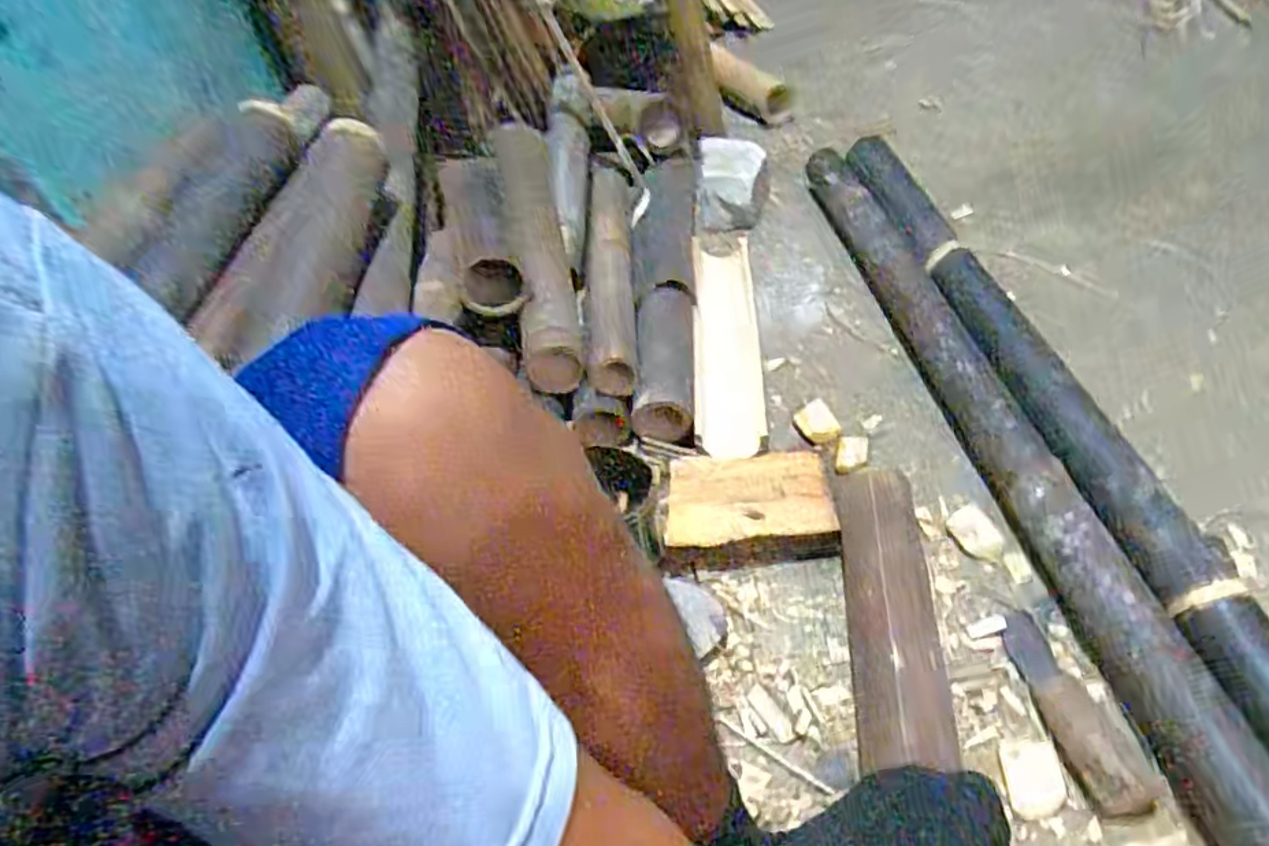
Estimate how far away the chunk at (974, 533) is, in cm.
76.9
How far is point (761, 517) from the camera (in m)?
0.763
